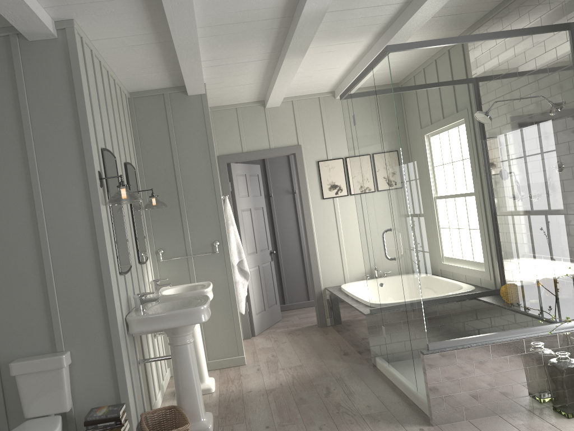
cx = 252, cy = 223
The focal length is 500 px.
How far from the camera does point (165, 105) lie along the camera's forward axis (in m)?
4.81

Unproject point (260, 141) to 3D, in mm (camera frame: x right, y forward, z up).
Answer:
(104, 5900, 970)

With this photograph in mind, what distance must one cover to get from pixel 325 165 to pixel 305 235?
0.87m

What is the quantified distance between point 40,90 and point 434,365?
294 cm

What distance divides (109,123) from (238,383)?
96.2 inches

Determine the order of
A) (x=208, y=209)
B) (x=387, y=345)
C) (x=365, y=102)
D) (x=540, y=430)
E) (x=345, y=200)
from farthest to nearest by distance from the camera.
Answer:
(x=345, y=200), (x=208, y=209), (x=387, y=345), (x=365, y=102), (x=540, y=430)

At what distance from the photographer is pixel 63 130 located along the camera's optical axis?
304 cm

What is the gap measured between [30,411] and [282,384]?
201 centimetres

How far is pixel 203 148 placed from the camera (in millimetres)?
4845

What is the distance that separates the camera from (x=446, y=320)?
309cm

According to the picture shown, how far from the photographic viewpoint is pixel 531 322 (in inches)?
123

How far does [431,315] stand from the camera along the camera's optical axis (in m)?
3.09

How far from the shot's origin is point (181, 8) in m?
2.87

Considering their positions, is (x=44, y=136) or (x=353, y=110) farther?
(x=353, y=110)

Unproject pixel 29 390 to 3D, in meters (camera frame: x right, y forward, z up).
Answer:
(-1.32, 2.92, -0.99)

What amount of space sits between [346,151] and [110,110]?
10.1 feet

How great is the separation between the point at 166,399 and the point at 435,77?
3253 mm

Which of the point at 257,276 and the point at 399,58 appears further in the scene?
the point at 257,276

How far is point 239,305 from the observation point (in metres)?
4.97

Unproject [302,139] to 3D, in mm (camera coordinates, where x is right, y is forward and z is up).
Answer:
(608, 5932, 1002)

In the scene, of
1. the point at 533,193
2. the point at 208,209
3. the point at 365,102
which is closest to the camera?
the point at 533,193

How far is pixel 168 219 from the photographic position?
4829 millimetres

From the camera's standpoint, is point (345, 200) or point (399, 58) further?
point (345, 200)
